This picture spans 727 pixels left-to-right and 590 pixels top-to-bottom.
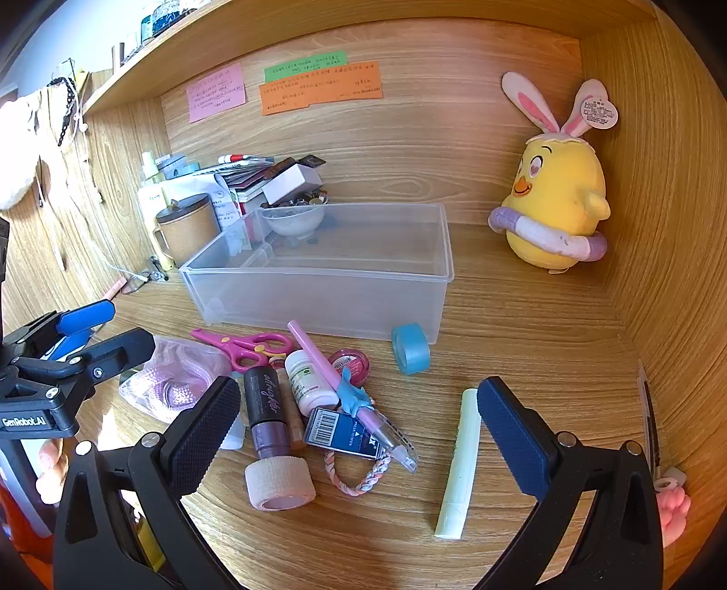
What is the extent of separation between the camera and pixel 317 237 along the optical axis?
37.7cm

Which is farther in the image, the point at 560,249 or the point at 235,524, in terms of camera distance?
the point at 560,249

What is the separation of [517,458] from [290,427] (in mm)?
148

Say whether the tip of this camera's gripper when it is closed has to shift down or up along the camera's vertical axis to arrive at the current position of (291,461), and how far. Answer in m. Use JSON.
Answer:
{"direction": "down", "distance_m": 0.055}

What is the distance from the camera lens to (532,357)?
212 mm

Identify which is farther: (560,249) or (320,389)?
(560,249)

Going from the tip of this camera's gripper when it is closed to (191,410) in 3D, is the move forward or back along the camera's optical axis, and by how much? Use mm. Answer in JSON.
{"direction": "back", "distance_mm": 51}

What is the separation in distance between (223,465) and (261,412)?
61 millimetres

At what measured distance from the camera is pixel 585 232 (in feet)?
0.764

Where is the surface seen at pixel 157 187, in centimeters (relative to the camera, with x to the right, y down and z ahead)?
(-31.8, -18.1, 33.5)

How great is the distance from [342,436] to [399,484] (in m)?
0.050

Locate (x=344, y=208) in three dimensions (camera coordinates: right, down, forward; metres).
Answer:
(-0.018, -0.116, 0.337)

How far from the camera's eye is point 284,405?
0.188m

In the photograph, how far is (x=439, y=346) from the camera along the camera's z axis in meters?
0.239

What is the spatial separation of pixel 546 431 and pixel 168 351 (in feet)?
0.796

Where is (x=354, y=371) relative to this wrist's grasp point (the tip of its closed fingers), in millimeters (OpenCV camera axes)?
(-4, 18, 87)

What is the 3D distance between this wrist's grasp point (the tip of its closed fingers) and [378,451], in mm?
69

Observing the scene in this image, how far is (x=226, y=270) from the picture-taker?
0.234 m

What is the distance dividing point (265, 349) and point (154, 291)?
29.3cm

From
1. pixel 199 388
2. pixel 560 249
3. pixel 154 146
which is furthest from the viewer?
pixel 154 146

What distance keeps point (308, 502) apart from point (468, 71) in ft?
1.677

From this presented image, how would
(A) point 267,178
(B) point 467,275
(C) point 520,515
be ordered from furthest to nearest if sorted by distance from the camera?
1. (A) point 267,178
2. (B) point 467,275
3. (C) point 520,515

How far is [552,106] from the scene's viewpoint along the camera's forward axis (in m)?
0.262

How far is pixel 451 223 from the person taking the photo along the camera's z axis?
440mm

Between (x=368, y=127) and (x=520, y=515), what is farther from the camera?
(x=368, y=127)

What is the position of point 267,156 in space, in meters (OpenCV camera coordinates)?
(-0.165, -0.262, 0.443)

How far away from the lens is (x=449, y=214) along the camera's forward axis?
1.418ft
